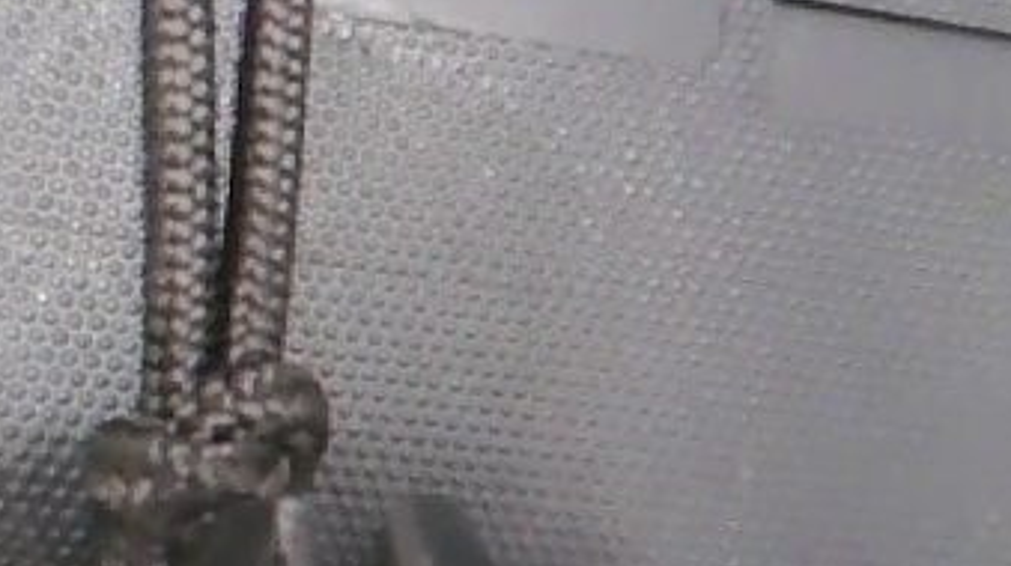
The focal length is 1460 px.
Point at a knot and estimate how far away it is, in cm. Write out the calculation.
Location: (252, 433)
Edge pixels: (94, 496), (325, 407)
Span in pixels = sqrt((325 - 94)^2 + (496 - 407)^2) = 248 px
Actual span: about 2.2 cm
Distance = focal length * actual span / span in pixels = 1460 * 2.2 / 248 = 13.0 cm
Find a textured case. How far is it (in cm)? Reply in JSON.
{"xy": [821, 248], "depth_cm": 14.7}
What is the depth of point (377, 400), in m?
0.137
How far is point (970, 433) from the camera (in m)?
0.146
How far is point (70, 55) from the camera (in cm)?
13.8
